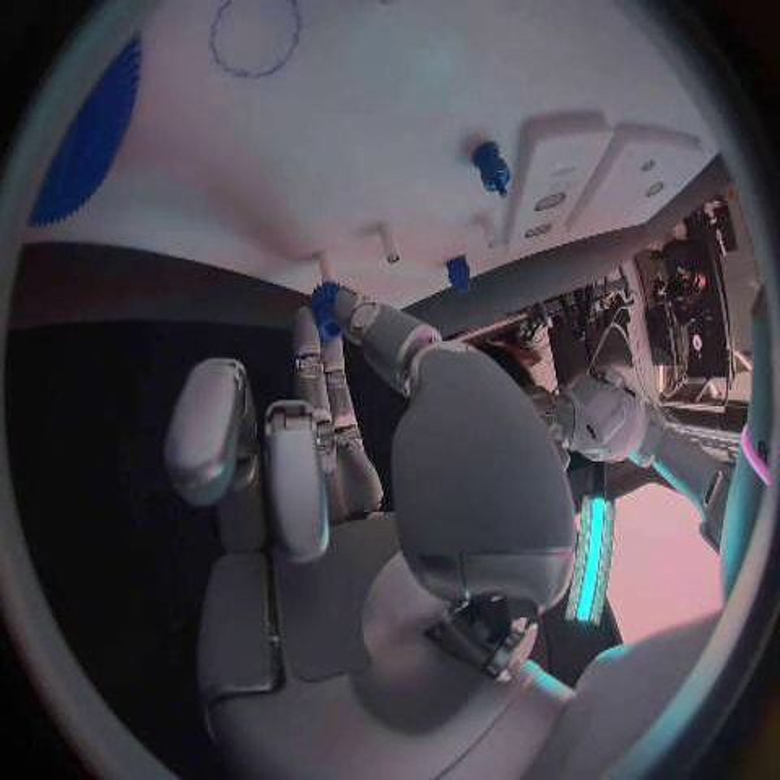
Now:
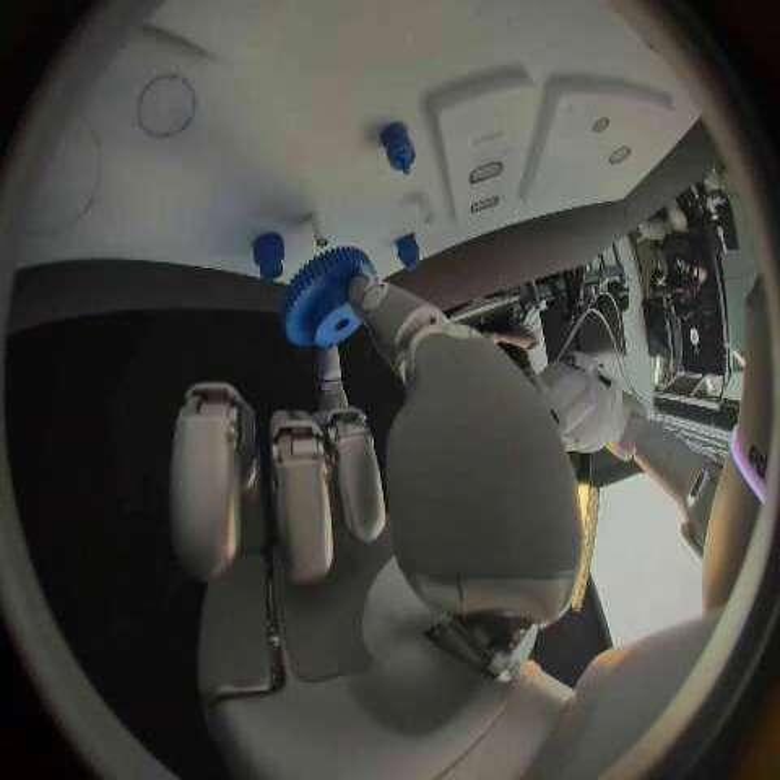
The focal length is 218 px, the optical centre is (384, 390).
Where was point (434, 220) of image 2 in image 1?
[494, 242]
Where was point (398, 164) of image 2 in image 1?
[493, 186]
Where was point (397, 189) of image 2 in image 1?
[468, 209]
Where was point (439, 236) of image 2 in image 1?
[492, 258]
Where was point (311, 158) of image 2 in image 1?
[406, 162]
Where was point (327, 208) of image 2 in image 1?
[400, 221]
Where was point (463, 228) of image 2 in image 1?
[514, 251]
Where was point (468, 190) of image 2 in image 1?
[530, 217]
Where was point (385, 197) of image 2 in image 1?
[457, 216]
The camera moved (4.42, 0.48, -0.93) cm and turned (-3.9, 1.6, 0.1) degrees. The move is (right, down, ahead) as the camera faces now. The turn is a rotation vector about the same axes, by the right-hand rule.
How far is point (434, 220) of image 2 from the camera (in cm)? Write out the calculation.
In image 1: (494, 242)
Lens distortion: too large to triangulate
Estimated depth: about 16.8 cm
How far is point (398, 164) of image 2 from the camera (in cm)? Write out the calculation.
In image 1: (493, 186)
Lens distortion: too large to triangulate
Estimated depth: about 8.6 cm
